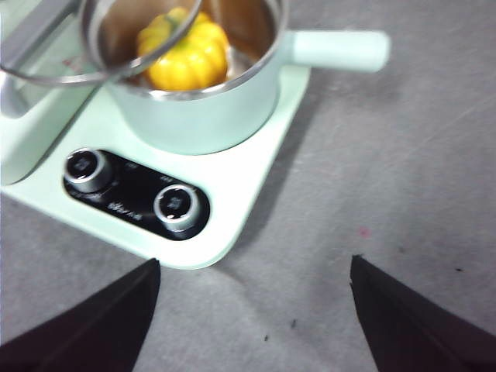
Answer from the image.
which one closer to gripper, the yellow-orange pumpkin near [187, 54] or the small steamer near [202, 116]?
1: the yellow-orange pumpkin
2: the small steamer
Answer: 2
